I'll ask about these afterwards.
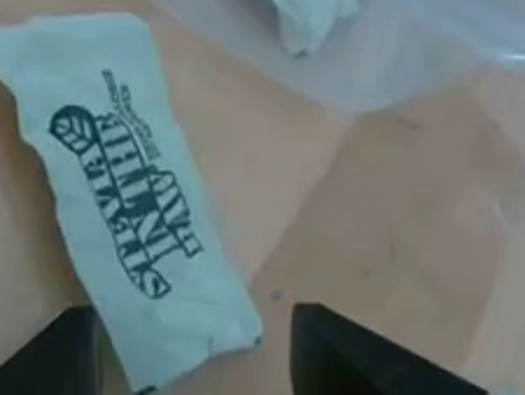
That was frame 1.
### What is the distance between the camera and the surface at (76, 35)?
~0.115 m

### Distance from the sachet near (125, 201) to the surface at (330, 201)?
~0.049 m

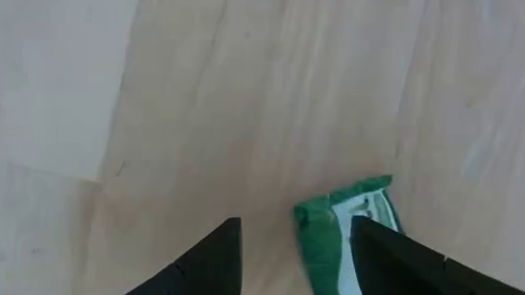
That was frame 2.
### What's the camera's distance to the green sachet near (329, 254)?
~0.108 m

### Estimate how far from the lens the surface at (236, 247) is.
~0.088 m

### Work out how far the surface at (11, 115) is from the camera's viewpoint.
~0.110 m

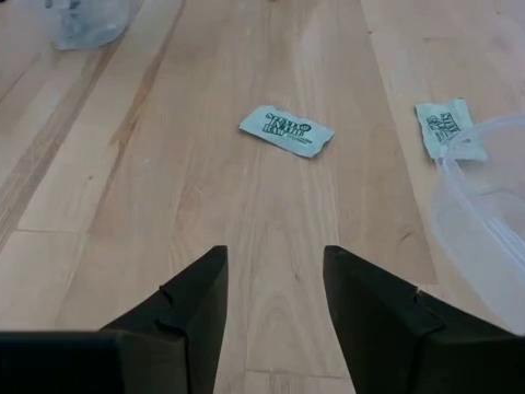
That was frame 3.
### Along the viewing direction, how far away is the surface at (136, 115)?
~0.264 m

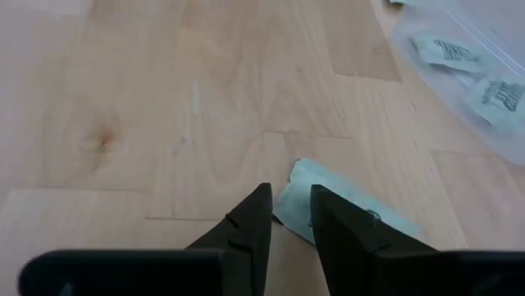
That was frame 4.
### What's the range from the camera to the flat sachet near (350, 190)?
~0.118 m

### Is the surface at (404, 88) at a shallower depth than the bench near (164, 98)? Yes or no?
no

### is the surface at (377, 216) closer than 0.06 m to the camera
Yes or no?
no

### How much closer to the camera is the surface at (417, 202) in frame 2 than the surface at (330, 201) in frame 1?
0.025 m

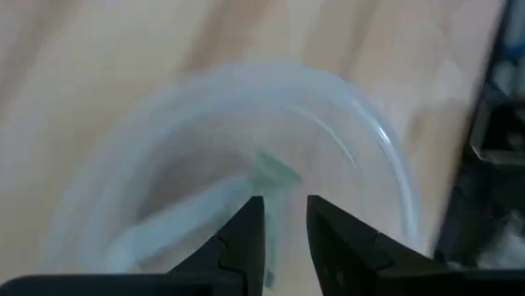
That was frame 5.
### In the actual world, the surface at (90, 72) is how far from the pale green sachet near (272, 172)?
~0.082 m

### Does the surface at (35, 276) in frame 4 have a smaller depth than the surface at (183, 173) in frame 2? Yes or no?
yes

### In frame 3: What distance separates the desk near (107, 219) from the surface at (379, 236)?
~0.156 m

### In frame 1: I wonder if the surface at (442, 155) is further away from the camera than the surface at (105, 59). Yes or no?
yes

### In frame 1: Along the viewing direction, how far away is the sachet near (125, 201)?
~0.112 m

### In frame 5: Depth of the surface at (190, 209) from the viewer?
~0.120 m

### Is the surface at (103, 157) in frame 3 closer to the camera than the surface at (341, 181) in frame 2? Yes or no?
no

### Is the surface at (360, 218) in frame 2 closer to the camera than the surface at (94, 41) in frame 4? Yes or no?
yes

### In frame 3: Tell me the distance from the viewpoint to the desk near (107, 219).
~0.203 m

